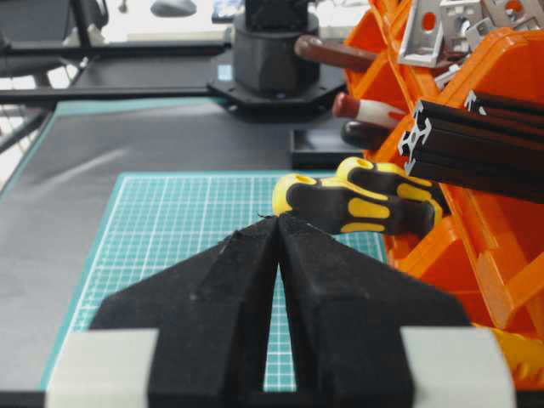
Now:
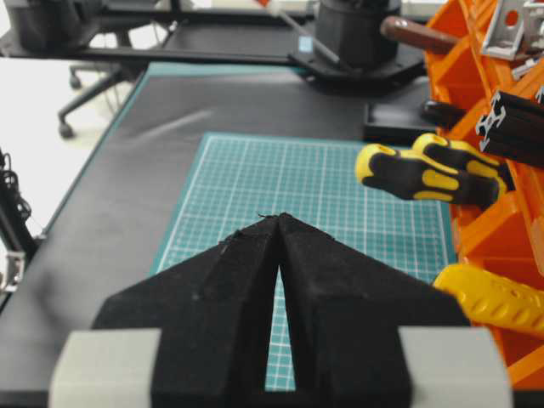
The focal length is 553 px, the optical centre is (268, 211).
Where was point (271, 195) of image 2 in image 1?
[195, 237]
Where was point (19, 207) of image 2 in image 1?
out of view
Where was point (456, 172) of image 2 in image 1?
[386, 198]
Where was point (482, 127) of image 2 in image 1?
[405, 146]
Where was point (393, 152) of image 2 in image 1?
[313, 181]
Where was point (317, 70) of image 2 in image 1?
[238, 98]
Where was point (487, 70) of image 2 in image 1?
[407, 80]
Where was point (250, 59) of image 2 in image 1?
[167, 92]
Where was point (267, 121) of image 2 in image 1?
[187, 156]
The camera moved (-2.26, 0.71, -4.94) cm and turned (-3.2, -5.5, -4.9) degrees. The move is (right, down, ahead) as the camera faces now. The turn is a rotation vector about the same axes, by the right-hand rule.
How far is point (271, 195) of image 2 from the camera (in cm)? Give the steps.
Match in image 1: (195, 237)
Lens distortion: small
Corrected for the turn = (195, 237) rotated by (3.2, 5.5, 4.9) degrees = (248, 202)
Parallax in x = 248 - 271 = -23 px
Pixels from centre = 248 - 268 = -20 px
Depth = (focal length * move right - pixels from centre * move ahead) / parallax = (553 * (-2.26) - (-20) * (-4.94)) / (-23) = (-1249.78 - 98.8) / (-23) = -1348.58 / (-23) = 58.6 cm
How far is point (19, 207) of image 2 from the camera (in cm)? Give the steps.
Match in image 1: out of view, so can't triangulate
Depth ≈ 51.5 cm
